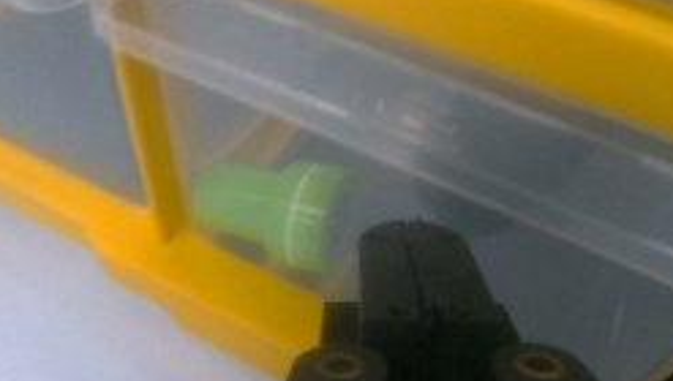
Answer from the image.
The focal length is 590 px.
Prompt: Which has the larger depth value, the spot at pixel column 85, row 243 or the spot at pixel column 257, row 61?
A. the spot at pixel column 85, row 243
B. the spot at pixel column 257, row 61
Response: A

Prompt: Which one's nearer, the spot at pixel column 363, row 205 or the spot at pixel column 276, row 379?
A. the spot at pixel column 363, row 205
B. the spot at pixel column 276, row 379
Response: A

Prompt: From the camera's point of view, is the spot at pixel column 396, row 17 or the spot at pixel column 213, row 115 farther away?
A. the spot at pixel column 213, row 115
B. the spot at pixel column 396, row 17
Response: A

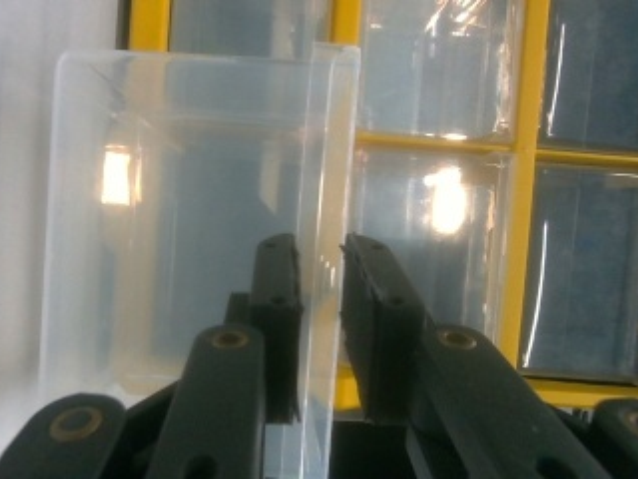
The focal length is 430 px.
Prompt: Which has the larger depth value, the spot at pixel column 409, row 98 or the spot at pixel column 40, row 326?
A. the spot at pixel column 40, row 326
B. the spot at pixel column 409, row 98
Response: B

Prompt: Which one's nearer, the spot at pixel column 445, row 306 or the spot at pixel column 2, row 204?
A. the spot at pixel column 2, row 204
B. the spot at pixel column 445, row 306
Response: A

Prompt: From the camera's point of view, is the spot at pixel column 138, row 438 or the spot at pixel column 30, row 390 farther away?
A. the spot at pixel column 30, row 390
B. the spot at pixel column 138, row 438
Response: A

